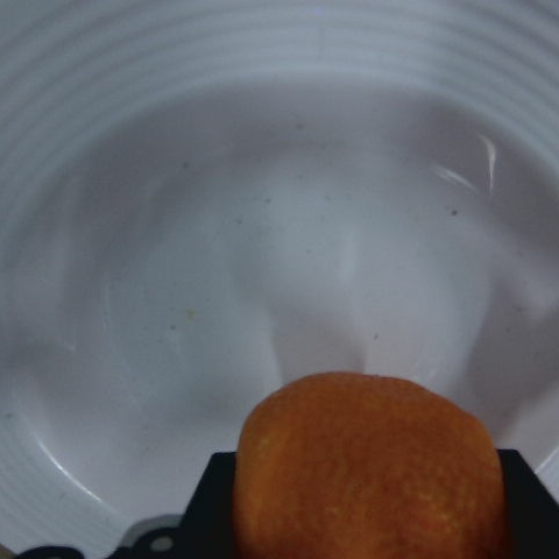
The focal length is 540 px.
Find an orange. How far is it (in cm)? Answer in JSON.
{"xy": [360, 466], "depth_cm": 11.3}
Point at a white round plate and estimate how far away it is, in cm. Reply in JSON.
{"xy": [213, 200], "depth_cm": 14.6}
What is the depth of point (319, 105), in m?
0.139
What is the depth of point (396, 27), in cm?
12.8
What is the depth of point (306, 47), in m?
0.131
